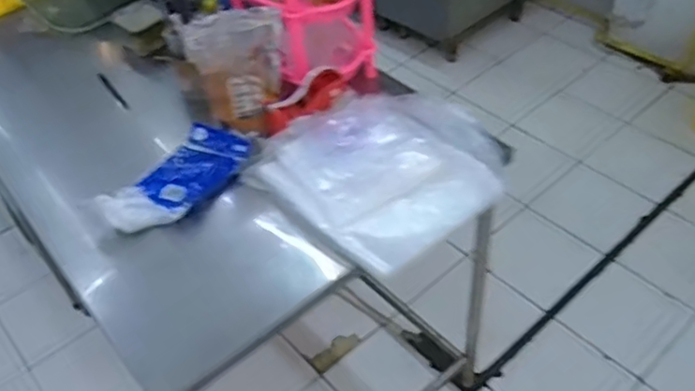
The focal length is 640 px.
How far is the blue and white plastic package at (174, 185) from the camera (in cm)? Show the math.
Edge pixels: (113, 227), (238, 133)
Actual span: about 26.6 cm
Apparent span = sqrt((238 - 113)^2 + (227 - 133)^2) = 156 px
Depth = focal length * actual span / apparent span = 640 * 26.6 / 156 = 109.1 cm
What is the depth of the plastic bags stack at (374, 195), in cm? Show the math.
Edge pixels: (296, 119), (451, 233)
Actual span: about 32.1 cm
Apparent span = sqrt((451 - 296)^2 + (233 - 119)^2) = 192 px
Depth = focal length * actual span / apparent span = 640 * 32.1 / 192 = 107.0 cm
